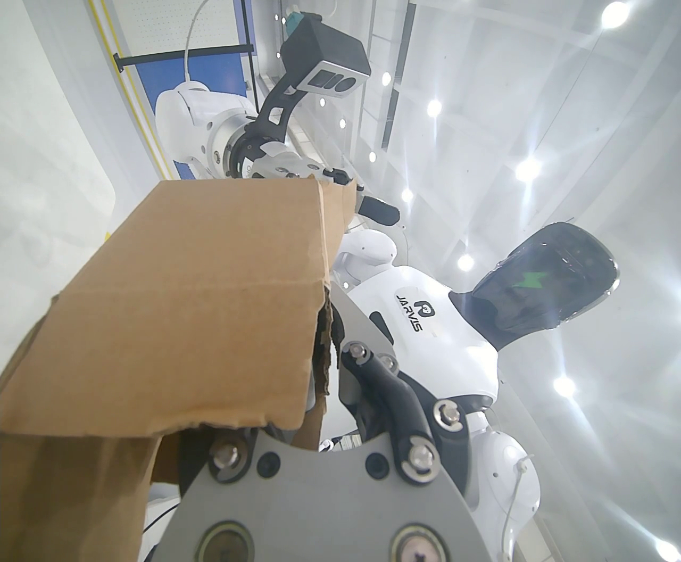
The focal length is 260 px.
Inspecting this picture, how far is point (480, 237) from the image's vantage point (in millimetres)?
3815

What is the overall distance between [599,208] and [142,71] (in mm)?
4600

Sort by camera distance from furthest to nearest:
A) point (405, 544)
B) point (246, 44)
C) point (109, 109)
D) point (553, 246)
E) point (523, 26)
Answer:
point (523, 26), point (246, 44), point (109, 109), point (553, 246), point (405, 544)

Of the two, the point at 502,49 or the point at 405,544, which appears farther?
the point at 502,49

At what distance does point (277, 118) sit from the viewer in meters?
0.259

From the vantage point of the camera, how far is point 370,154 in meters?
5.430

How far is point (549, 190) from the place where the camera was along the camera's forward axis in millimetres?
2821

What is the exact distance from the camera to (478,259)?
390.0cm

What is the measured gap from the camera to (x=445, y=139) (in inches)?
153.24

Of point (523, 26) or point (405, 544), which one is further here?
point (523, 26)

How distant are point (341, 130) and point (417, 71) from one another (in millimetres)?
2212

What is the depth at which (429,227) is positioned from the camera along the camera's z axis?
182.42 inches

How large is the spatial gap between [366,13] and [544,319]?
6.019 m

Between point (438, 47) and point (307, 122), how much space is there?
3633 mm

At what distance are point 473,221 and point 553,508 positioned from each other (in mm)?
4240

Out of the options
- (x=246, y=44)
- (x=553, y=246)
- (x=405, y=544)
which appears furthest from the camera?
(x=246, y=44)

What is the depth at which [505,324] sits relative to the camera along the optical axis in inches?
18.45

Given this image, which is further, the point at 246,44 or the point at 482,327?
the point at 246,44

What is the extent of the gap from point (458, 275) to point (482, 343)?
4333 millimetres

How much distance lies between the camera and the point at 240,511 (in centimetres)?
4.9

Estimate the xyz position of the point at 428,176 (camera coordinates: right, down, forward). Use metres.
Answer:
(1.812, -1.923, 4.397)

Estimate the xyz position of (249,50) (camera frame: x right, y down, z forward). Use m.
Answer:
(-0.697, -2.155, 2.204)

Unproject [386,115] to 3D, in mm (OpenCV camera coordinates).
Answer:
(1162, -3231, 4713)
